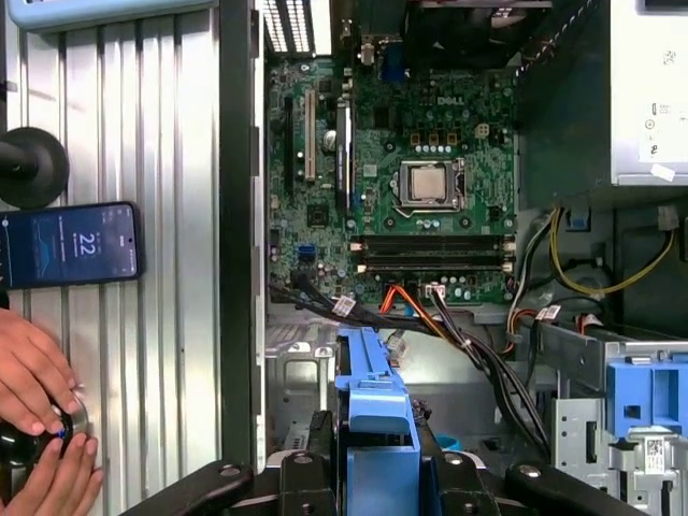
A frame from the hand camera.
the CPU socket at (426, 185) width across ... 63 millimetres
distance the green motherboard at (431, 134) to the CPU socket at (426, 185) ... 49 millimetres
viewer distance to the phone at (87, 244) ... 423 millimetres
